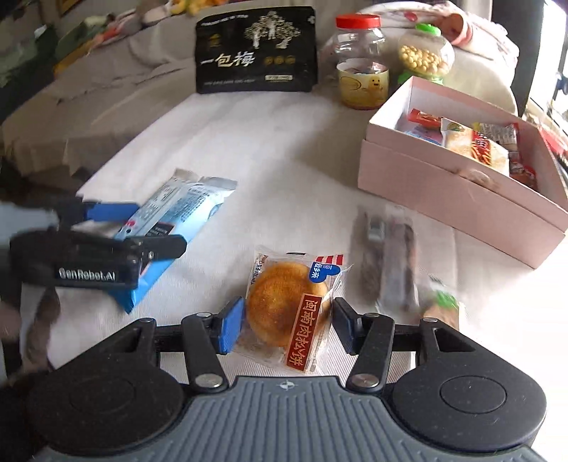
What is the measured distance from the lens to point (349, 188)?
0.802 feet

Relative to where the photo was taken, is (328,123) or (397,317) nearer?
(397,317)

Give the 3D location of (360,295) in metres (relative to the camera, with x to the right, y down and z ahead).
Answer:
(0.051, 0.039, 0.176)

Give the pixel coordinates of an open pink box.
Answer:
[444,192]

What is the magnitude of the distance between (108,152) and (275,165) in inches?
30.51

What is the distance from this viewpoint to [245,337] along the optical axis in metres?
0.150

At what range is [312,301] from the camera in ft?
0.387

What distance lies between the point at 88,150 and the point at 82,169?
0.154 m

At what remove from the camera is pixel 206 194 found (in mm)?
228

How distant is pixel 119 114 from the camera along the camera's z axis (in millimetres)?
695

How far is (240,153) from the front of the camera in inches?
11.71

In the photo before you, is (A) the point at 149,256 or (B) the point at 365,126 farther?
(B) the point at 365,126

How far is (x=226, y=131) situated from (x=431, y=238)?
0.289m

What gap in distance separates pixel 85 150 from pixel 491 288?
3.822 feet

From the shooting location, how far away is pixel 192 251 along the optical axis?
212mm

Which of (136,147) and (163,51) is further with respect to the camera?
(163,51)

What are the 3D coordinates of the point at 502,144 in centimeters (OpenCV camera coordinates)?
(27.0, -12.0, 23.4)

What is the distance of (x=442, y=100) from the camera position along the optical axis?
273 mm
